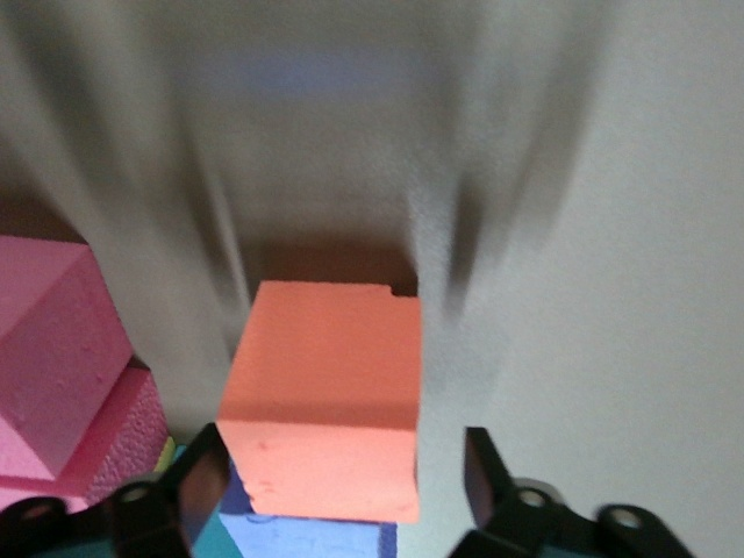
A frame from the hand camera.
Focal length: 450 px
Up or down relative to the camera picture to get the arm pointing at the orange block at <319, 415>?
Move the hand up.
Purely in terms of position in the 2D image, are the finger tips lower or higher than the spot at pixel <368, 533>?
In the 2D image, the finger tips appear higher than the spot at pixel <368, 533>.
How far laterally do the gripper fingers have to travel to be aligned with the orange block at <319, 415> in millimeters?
Probably 5 mm left.
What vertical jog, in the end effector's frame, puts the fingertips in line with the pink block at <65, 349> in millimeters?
Estimate: 40 mm up.
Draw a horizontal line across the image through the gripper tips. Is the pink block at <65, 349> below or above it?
In the image, the pink block at <65, 349> is above the gripper tips.
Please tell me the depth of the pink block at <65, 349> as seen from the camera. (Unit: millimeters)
Depth: 157 mm.
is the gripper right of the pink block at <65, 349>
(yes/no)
Yes.
